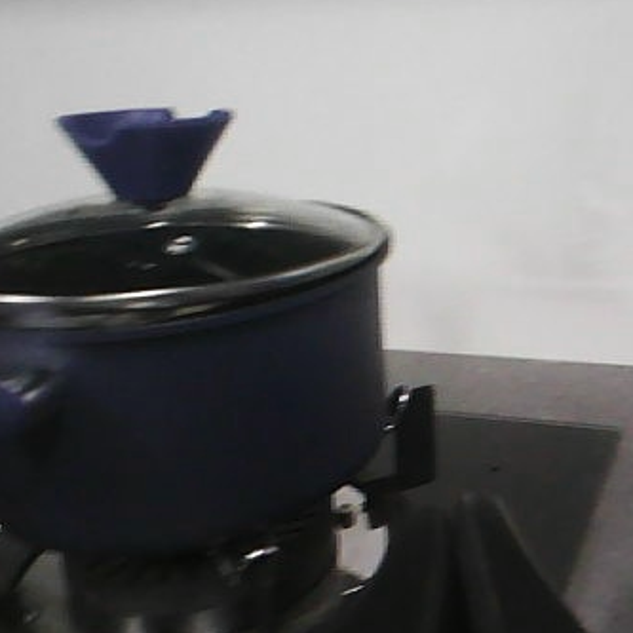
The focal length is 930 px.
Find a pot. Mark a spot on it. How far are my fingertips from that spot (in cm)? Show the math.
Where the fingertips would meet: pixel (463, 569), depth: about 11.7 cm
Pot: pixel (160, 383), depth: about 28.9 cm
Forward = object depth - fingertip depth = 28.9 - 11.7 = 17.2 cm
Right of the fingertips: about -9.3 cm
Down from the fingertips: about -1.1 cm
Straight-line distance = sqrt(forward^2 + right^2 + down^2) = sqrt(17.2^2 + (-9.3)^2 + (-1.1)^2) = 19.6 cm
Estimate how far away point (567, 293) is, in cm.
61.6
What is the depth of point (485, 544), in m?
0.10
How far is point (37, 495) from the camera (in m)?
0.30
